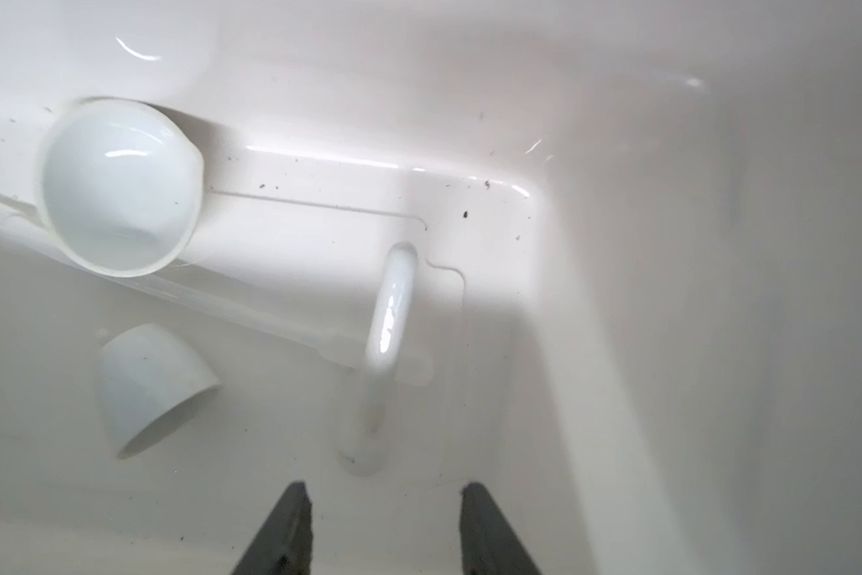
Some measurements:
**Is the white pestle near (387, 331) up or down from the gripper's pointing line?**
Down.

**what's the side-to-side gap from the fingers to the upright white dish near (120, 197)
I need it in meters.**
0.120 m left.

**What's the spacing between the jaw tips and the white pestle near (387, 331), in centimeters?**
11.5 cm.

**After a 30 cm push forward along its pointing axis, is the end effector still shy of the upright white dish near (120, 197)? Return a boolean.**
False

